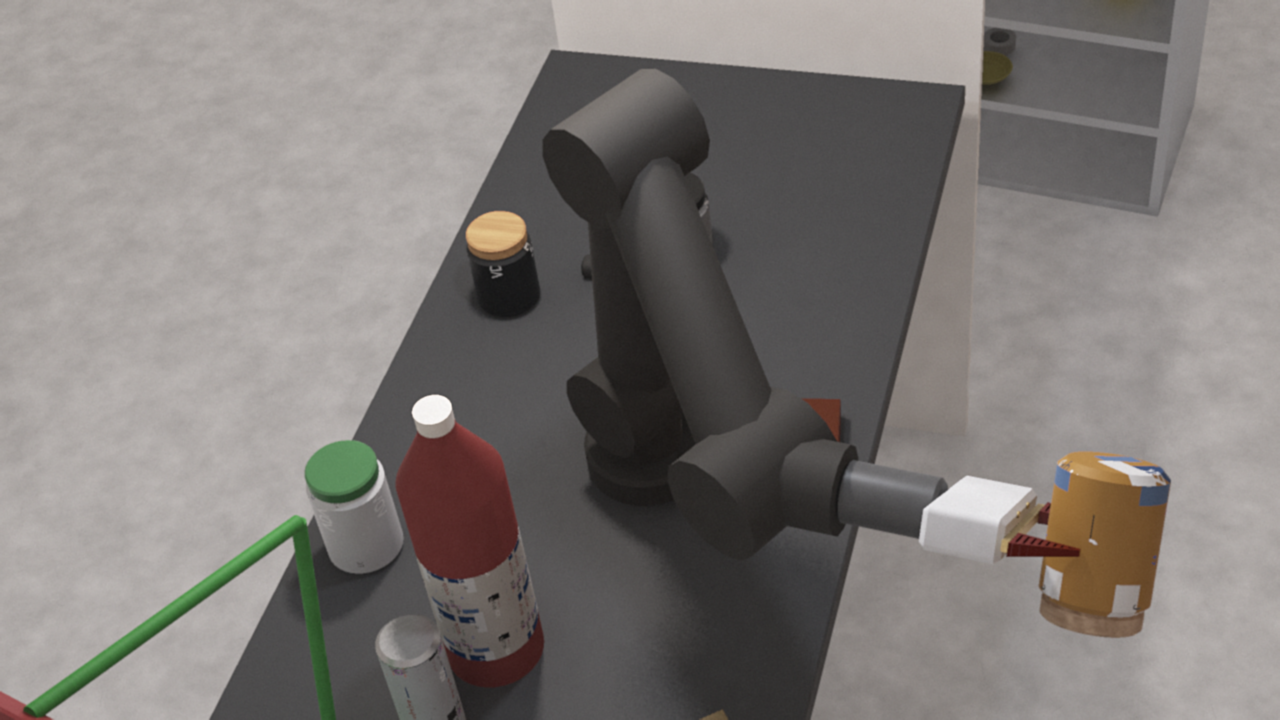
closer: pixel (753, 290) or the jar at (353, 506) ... the jar at (353, 506)
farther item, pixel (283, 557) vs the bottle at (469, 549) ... pixel (283, 557)
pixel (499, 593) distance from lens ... 150 cm
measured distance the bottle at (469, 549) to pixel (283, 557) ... 120 cm
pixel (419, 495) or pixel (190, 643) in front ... pixel (419, 495)
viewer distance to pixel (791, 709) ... 154 cm
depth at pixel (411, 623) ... 147 cm
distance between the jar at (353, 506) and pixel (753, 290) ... 51 cm
